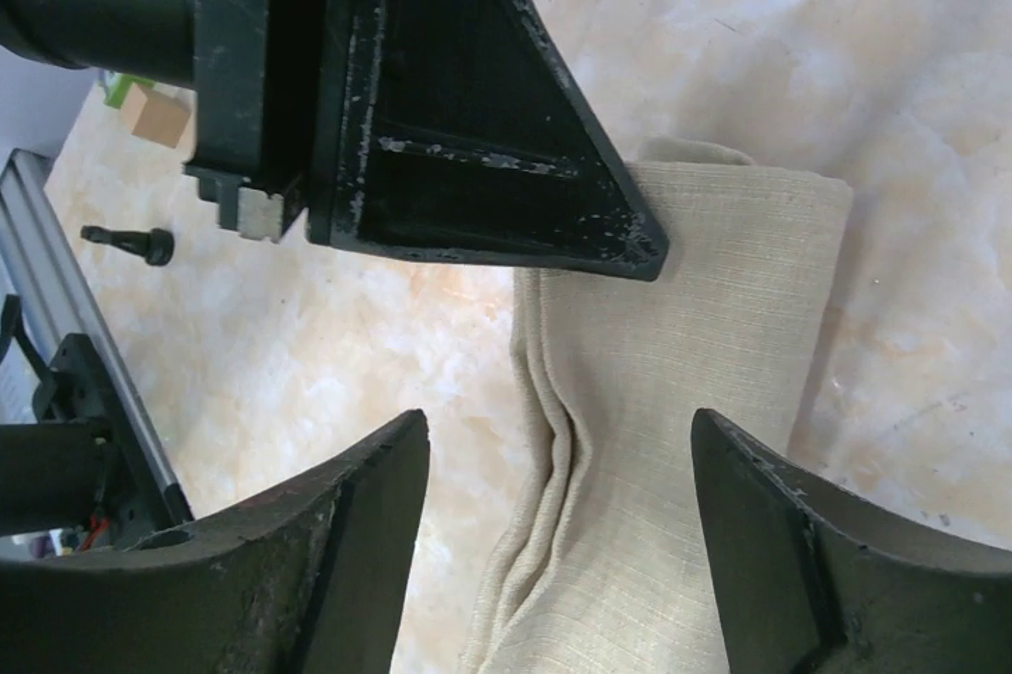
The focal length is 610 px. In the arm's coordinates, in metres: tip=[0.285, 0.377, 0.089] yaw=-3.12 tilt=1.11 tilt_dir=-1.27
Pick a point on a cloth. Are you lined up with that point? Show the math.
Cloth: pixel (636, 351)
Spot straight below the gripper: (653, 431)
Error right in the image ≈ -0.003 m
Error up in the image ≈ 0.026 m
Image right, in the arm's axes = (cos(yaw), sin(yaw)) = (cos(-3.12), sin(-3.12)) = (-1.000, -0.022)
Image up, in the arm's axes = (-sin(yaw), cos(yaw)) = (0.022, -1.000)
Move = error right × image right + error up × image up = -0.003 × (-1.000, -0.022) + 0.026 × (0.022, -1.000) = (0.004, -0.026) m
Target = tip + move = (0.285, 0.377) + (0.004, -0.026) = (0.289, 0.351) m
Distance to move = √(0.004² + (-0.026)²) = 0.026 m
Lined up (within 0.02 m)? 0.026 ≥ 0.02, so no
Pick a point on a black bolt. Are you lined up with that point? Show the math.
Black bolt: pixel (148, 245)
Spot straight below the gripper: (653, 431)
Error right in the image ≈ -0.318 m
Error up in the image ≈ 0.113 m
Image right, in the arm's axes = (cos(yaw), sin(yaw)) = (cos(-3.12), sin(-3.12)) = (-1.000, -0.022)
Image up, in the arm's axes = (-sin(yaw), cos(yaw)) = (0.022, -1.000)
Move = error right × image right + error up × image up = -0.318 × (-1.000, -0.022) + 0.113 × (0.022, -1.000) = (0.320, -0.106) m
Target = tip + move = (0.285, 0.377) + (0.320, -0.106) = (0.605, 0.271) m
Distance to move = √(0.320² + (-0.106)²) = 0.337 m
Lined up (within 0.02 m)? 0.337 ≥ 0.02, so no
